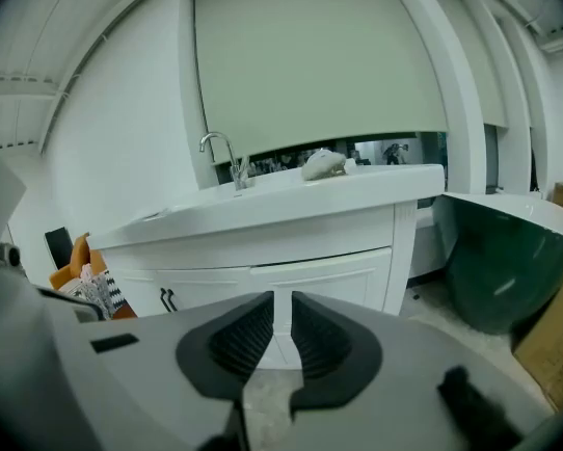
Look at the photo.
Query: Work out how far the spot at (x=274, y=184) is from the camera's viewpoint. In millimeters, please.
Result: 625 mm.
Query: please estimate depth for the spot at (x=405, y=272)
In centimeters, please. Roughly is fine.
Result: 28 cm.
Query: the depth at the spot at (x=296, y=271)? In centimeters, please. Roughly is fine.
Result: 31 cm.
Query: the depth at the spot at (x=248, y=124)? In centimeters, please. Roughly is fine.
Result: 80 cm.
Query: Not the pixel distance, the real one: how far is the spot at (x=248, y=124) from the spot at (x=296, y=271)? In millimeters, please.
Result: 875 mm.
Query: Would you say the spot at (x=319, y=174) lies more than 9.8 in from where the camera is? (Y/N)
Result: Y.
